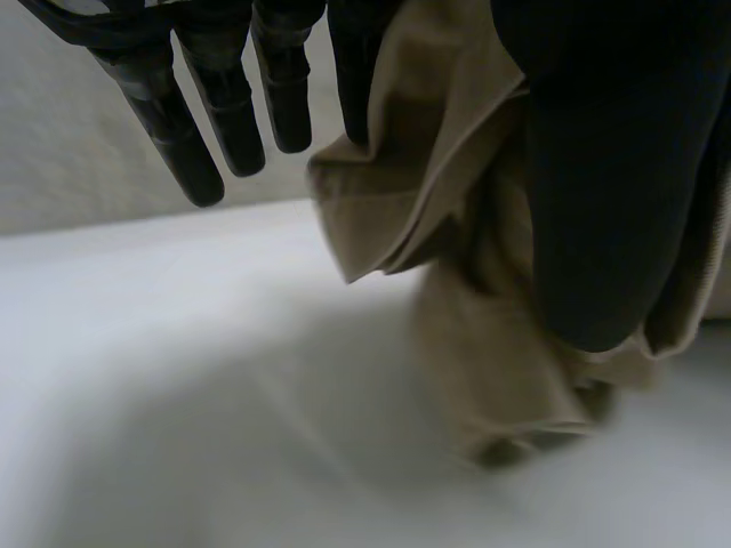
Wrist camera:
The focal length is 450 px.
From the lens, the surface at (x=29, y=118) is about 477 mm away.
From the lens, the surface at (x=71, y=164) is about 510 mm away.
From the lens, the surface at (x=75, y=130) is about 504 mm away.
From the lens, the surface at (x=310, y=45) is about 640 mm away.
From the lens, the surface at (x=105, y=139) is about 523 mm away.
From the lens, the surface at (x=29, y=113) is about 476 mm away.
